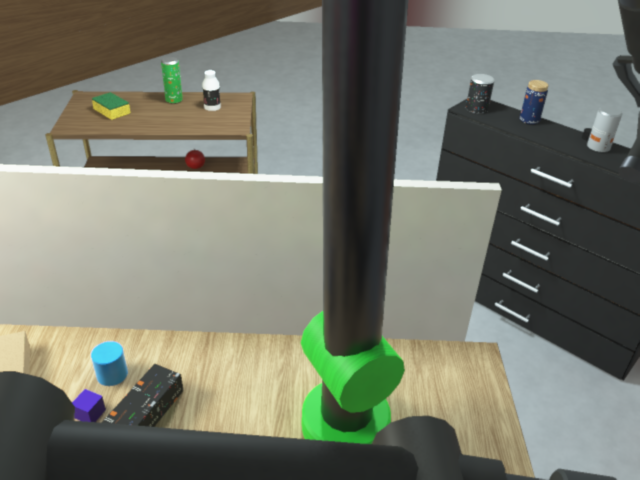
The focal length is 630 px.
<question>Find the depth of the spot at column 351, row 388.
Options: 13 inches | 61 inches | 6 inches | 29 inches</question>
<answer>29 inches</answer>
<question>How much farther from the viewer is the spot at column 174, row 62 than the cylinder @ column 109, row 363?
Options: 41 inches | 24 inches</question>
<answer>41 inches</answer>
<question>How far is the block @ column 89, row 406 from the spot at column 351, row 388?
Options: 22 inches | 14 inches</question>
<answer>14 inches</answer>
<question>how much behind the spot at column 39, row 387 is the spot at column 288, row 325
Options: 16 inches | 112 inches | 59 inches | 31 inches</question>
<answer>31 inches</answer>
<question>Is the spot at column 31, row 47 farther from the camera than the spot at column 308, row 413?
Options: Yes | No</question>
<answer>Yes</answer>
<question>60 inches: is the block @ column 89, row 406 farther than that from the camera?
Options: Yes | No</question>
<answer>No</answer>
